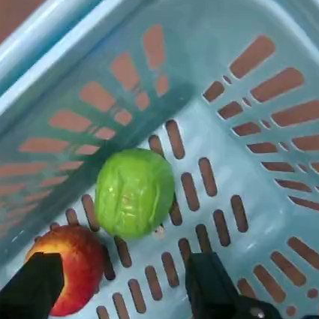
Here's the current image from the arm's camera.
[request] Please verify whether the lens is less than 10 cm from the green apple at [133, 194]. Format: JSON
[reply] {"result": false}
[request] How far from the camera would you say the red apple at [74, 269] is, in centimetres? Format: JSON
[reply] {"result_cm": 22.5}
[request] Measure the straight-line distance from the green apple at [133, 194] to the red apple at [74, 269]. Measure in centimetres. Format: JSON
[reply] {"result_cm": 8.1}
